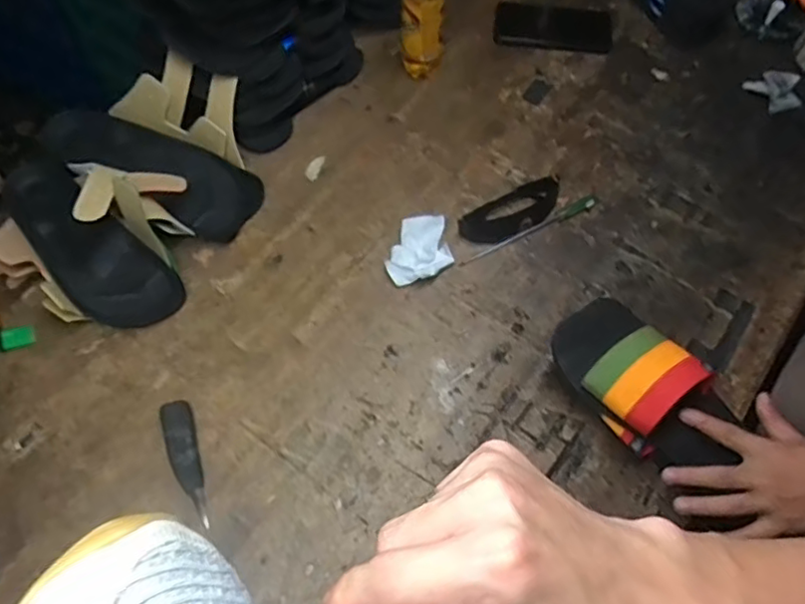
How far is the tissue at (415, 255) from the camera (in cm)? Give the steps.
Endpoints: (413, 216), (413, 283)
True size ≈ 8.1 cm
Size in the image = 283 - 216 = 67 px
Focal length ≈ 620 px
Depth = focal length · true size / size in the image = 620 · 8.1 / 67 = 75.0 cm
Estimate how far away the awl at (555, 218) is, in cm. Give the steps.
Endpoints: (459, 263), (596, 201)
True size ≈ 18.6 cm
Size in the image = √((596 - 459)² + (263 - 201)²) = 150 px
Depth = focal length · true size / size in the image = 620 · 18.6 / 150 = 76.9 cm
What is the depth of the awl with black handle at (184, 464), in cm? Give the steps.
Endpoints: (180, 399), (206, 530)
True size ≈ 13.7 cm
Size in the image = √((206 - 180)² + (530 - 399)²) = 134 px
Depth = focal length · true size / size in the image = 620 · 13.7 / 134 = 63.4 cm
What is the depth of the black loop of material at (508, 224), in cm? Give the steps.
Endpoints: (460, 236), (559, 186)
True size ≈ 14.0 cm
Size in the image = √((559 - 460)² + (236 - 186)²) = 111 px
Depth = focal length · true size / size in the image = 620 · 14.0 / 111 = 78.2 cm
